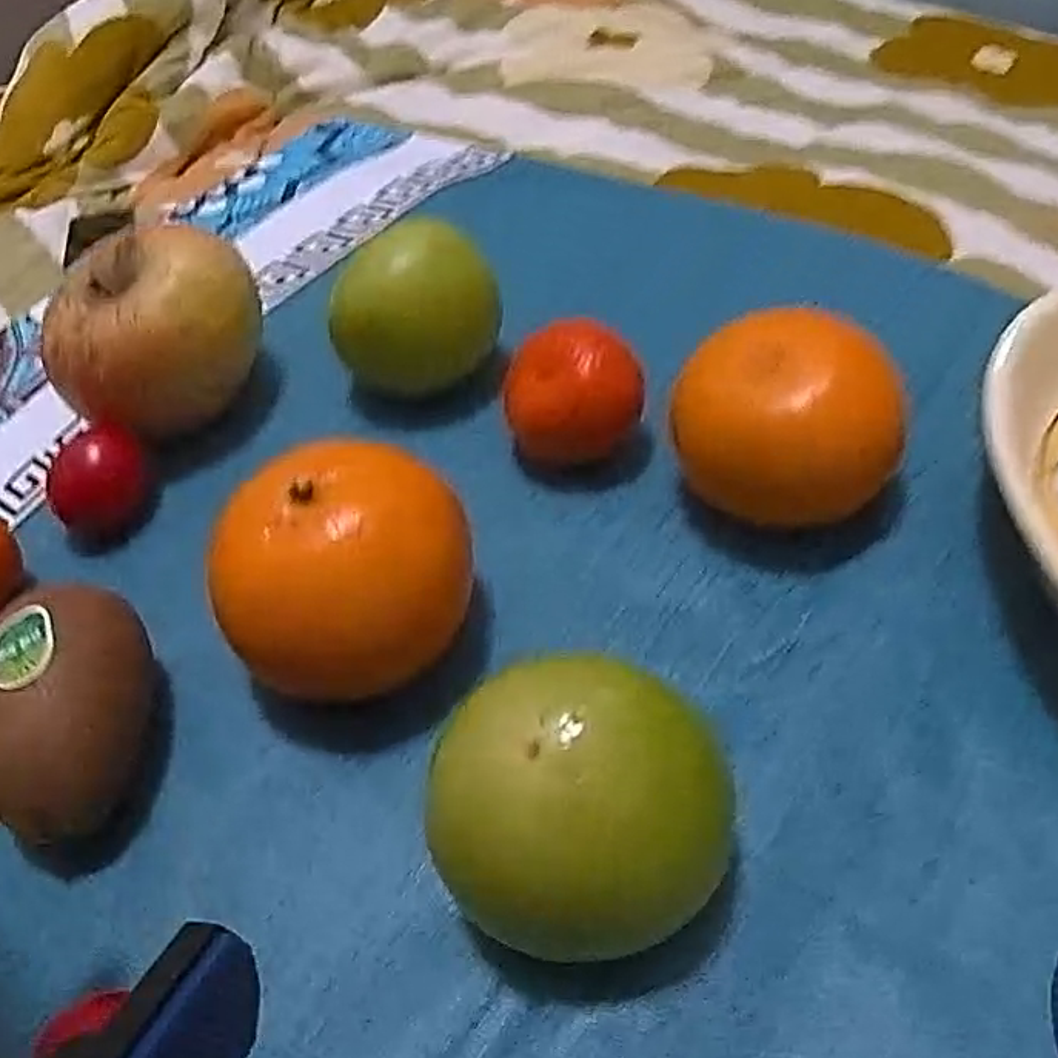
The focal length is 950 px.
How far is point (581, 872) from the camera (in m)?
0.14
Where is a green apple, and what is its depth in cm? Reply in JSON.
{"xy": [582, 783], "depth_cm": 14.1}
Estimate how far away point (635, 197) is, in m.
0.35
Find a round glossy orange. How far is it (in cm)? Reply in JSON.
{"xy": [342, 559], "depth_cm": 17.9}
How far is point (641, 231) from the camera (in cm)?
33.4
